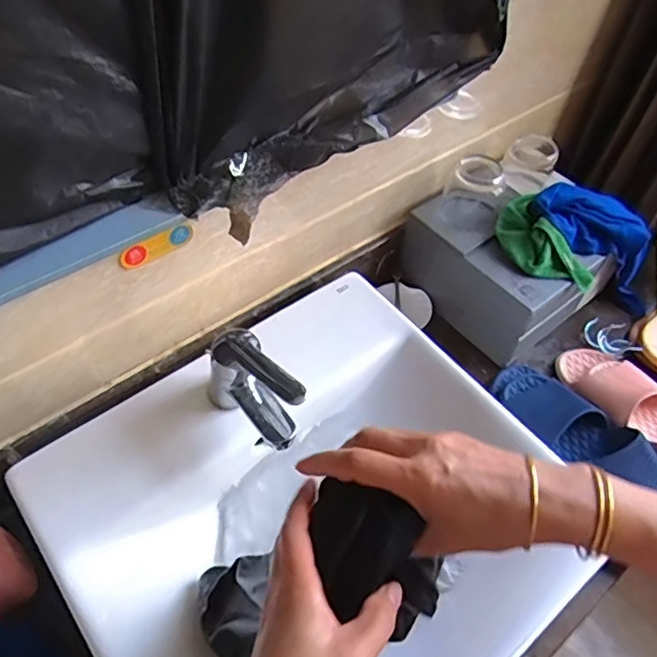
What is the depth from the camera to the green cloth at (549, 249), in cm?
77.7
